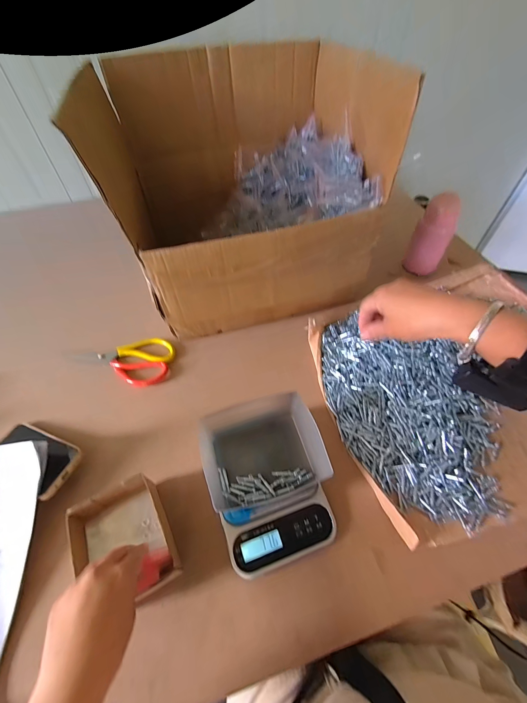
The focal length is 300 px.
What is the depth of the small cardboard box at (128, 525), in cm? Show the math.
Edges: (102, 492), (141, 601)
Physical span ~ 14.9 cm
Span in the image = sqrt((141 - 102)**2 + (601 - 492)**2) = 116 px
Distance = focal length * physical span / span in the image = 300 * 14.9 / 116 = 38.5 cm
